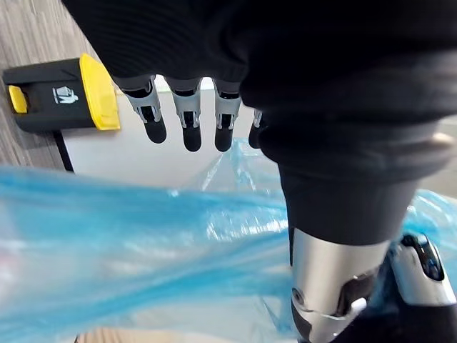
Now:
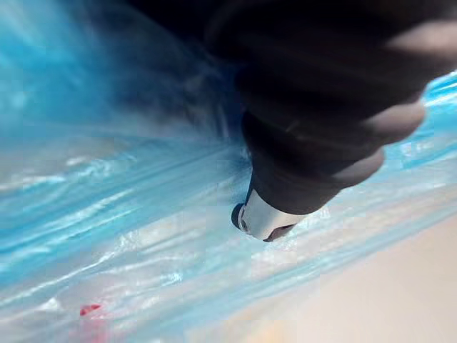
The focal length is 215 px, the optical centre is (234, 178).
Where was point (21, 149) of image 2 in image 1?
out of view
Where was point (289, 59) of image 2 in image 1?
on the gripper
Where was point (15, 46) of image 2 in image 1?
out of view
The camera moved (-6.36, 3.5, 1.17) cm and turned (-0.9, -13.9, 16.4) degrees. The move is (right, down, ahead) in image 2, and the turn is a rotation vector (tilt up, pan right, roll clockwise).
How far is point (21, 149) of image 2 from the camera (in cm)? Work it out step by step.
Match in image 1: out of view, so can't triangulate
Estimated depth ≈ 10.7 cm
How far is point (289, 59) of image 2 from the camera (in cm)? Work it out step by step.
Match in image 1: it moves with the camera, so can't triangulate
Estimated depth ≈ 5.8 cm
